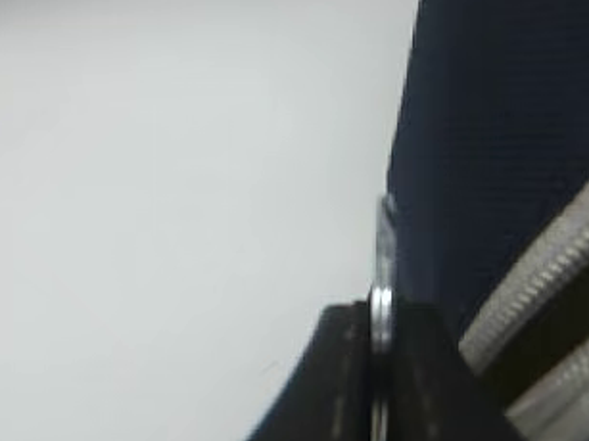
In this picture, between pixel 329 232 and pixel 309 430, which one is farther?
pixel 329 232

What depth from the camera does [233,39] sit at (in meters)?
0.400

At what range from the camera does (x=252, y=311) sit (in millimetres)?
315

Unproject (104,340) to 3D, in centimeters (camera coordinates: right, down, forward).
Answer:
(-6.0, 3.8, 31.3)

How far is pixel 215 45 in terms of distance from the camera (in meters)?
0.398

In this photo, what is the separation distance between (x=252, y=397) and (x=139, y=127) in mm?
127

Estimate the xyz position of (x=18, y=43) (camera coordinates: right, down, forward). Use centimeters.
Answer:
(-11.5, -7.5, 40.8)

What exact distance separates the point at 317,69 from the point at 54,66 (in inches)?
4.25

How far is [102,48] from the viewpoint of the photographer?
0.401 m

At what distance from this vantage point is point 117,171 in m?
0.358

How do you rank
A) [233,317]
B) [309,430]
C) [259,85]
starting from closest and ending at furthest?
1. [309,430]
2. [233,317]
3. [259,85]

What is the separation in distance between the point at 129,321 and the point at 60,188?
2.61 inches

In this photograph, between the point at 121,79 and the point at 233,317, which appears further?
the point at 121,79

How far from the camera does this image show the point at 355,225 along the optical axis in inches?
13.11

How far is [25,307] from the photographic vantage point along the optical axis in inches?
12.73

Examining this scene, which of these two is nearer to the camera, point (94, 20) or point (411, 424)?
point (411, 424)

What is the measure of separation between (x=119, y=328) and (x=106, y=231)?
4.2cm

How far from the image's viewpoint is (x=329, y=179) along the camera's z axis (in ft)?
1.139

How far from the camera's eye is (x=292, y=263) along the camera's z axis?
1.067ft

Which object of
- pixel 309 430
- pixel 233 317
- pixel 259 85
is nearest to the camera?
pixel 309 430

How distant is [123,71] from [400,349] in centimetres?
31.0

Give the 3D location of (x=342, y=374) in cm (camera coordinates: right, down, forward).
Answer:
(0.5, 1.6, 9.7)
